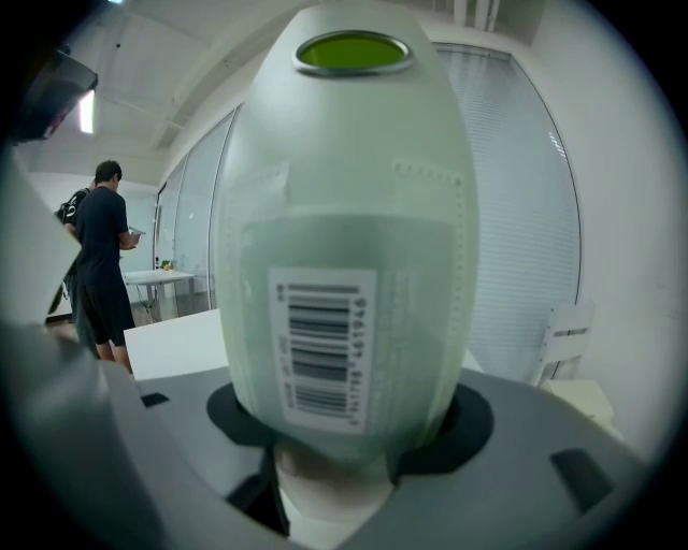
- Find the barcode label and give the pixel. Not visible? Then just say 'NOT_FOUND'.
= [323, 360]
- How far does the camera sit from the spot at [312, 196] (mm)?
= 61
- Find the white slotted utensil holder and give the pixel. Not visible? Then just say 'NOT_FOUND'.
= NOT_FOUND
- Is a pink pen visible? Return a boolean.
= false
